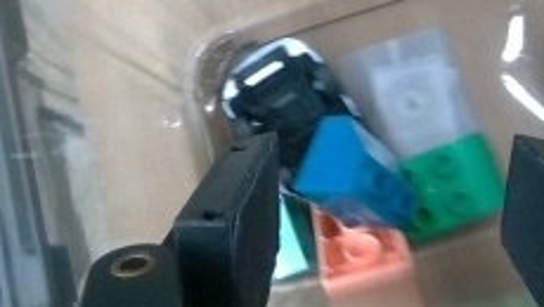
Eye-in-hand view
1. Depth to the pink brick at pixel column 363, row 263, please.
A) 11.4 cm B) 7.3 cm C) 17.9 cm
C) 17.9 cm
2. Is the green brick at pixel column 450, row 185 located more distant from the camera compared to the blue brick at pixel column 351, row 178?
A) Yes B) No
A) Yes
3. Need the farther of pixel column 69, row 81 and pixel column 270, row 98 from the camera.
A) pixel column 270, row 98 B) pixel column 69, row 81
B) pixel column 69, row 81
4. I want to know how far the small black-and-white car at pixel column 280, row 88 is from the camera.
A) 37.9 cm B) 19.1 cm
B) 19.1 cm
5. Find the distance between pixel column 419, row 12 and the camera.
A) 40.0 cm B) 23.3 cm
B) 23.3 cm
6. the depth at pixel column 169, row 46?
A) 58.7 cm B) 17.3 cm C) 26.0 cm D) 39.1 cm
C) 26.0 cm
7. Which is the more distant of pixel column 379, row 168 and pixel column 230, row 22?
A) pixel column 230, row 22 B) pixel column 379, row 168
A) pixel column 230, row 22
